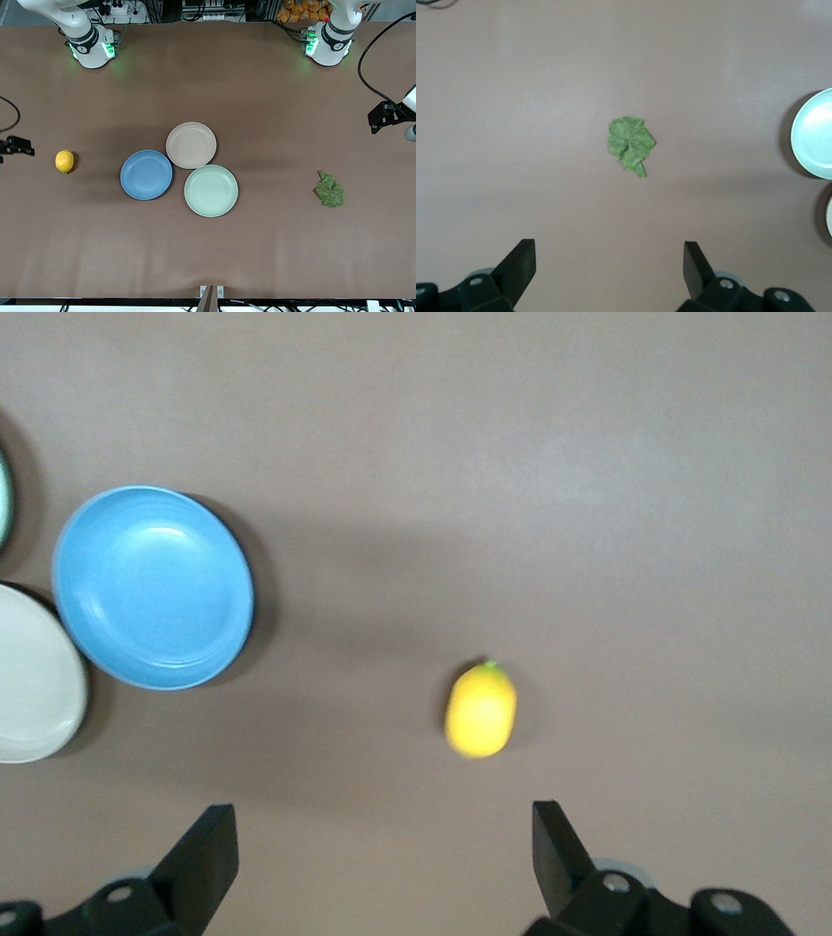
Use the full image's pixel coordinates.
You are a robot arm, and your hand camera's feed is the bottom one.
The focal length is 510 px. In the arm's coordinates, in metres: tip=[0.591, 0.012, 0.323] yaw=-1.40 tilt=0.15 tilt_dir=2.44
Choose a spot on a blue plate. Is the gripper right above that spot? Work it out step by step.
Blue plate: pixel (152, 589)
Where the gripper would land: (444, 615)
Gap right in the picture ≈ -0.291 m
Gap up in the picture ≈ 0.026 m
Picture right, in the arm's axes = (cos(yaw), sin(yaw)) = (cos(-1.40), sin(-1.40)) = (0.170, -0.985)
Picture up, in the arm's axes = (-sin(yaw), cos(yaw)) = (0.985, 0.170)
Move = gap right × picture right + gap up × picture up = -0.291 × (0.170, -0.985) + 0.026 × (0.985, 0.170) = (-0.024, 0.291) m
Goal = tip + move = (0.591, 0.012) + (-0.024, 0.291) = (0.567, 0.303) m
Distance to move = √((-0.024)² + 0.291²) = 0.292 m
Lined up (within 0.02 m)? 0.292 ≥ 0.02, so no
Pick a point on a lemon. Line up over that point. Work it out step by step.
Lemon: pixel (481, 711)
Where the gripper would land: (444, 615)
Gap right in the picture ≈ 0.035 m
Gap up in the picture ≈ -0.071 m
Picture right, in the arm's axes = (cos(yaw), sin(yaw)) = (cos(-1.40), sin(-1.40)) = (0.170, -0.985)
Picture up, in the arm's axes = (-sin(yaw), cos(yaw)) = (0.985, 0.170)
Move = gap right × picture right + gap up × picture up = 0.035 × (0.170, -0.985) + (-0.071) × (0.985, 0.170) = (-0.064, -0.047) m
Goal = tip + move = (0.591, 0.012) + (-0.064, -0.047) = (0.527, -0.035) m
Distance to move = √((-0.064)² + (-0.047)²) = 0.079 m
Lined up before the move (within 0.02 m)? 0.079 ≥ 0.02, so no
